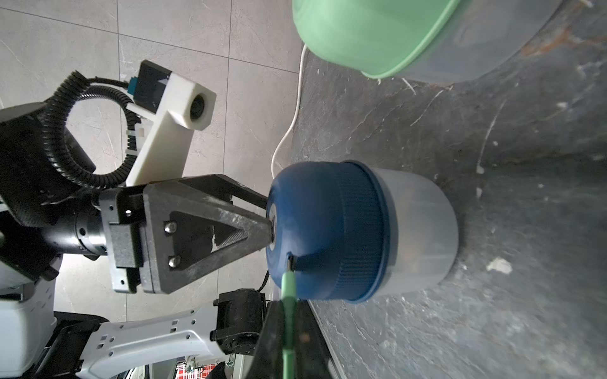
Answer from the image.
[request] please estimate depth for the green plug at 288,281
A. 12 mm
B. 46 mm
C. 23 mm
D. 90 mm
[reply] D
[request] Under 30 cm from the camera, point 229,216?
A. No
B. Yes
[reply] B
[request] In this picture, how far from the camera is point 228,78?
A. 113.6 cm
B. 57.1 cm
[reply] B
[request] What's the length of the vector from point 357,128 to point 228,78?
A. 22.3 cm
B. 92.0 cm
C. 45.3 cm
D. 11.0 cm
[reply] C
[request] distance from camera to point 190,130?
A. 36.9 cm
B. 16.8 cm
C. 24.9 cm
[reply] B
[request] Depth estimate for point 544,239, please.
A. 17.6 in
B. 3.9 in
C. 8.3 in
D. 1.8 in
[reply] B
